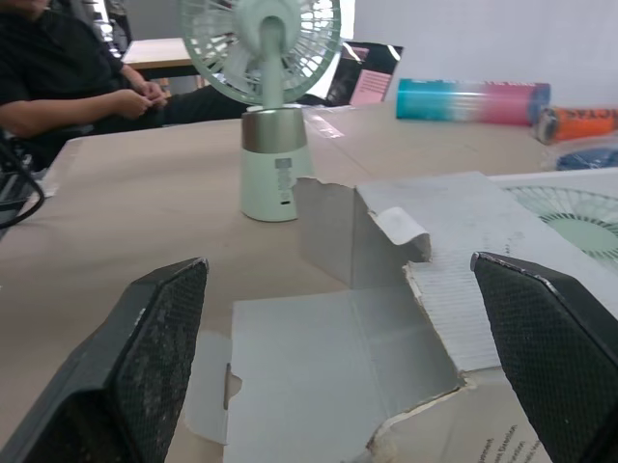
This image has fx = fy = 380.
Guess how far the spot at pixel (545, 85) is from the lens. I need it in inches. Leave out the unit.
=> 21.9
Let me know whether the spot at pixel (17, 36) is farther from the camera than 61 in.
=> No.
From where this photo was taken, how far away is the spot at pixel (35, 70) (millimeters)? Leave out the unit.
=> 1026
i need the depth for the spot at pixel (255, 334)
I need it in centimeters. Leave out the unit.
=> 23.6
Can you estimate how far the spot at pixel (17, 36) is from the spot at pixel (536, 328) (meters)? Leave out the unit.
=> 1.355
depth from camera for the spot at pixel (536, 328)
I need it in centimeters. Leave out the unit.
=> 7.3
